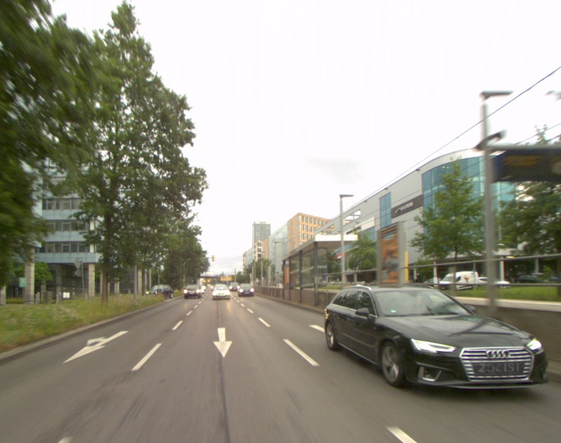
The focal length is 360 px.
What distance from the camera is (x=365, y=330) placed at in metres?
6.40

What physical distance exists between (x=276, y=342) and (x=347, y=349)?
317 cm

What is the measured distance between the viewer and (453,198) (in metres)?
44.6

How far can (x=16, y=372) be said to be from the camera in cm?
607

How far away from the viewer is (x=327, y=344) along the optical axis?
317 inches

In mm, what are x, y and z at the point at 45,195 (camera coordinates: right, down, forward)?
(-6483, -752, 9255)

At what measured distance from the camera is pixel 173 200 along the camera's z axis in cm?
2078

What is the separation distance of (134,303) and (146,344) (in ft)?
43.4

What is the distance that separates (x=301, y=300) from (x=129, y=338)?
14.6 metres

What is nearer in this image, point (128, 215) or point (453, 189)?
point (128, 215)

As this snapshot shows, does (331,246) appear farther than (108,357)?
Yes

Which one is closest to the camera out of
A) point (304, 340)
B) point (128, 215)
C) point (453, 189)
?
point (304, 340)

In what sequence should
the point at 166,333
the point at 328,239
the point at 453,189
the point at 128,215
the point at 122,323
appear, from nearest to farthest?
the point at 166,333 → the point at 122,323 → the point at 128,215 → the point at 328,239 → the point at 453,189

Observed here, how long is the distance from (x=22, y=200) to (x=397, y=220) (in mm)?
75508

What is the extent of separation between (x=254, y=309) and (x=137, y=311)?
23.1 feet

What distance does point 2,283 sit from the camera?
59.5 feet

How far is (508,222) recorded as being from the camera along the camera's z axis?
3259cm

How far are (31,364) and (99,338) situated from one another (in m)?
3.63

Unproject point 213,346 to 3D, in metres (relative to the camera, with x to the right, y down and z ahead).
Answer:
(-1.78, 3.23, 8.87)

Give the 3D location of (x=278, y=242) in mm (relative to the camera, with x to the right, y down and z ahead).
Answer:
(-512, 2077, 34033)

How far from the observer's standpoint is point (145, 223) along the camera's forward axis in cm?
1821

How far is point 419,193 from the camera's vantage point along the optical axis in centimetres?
7161
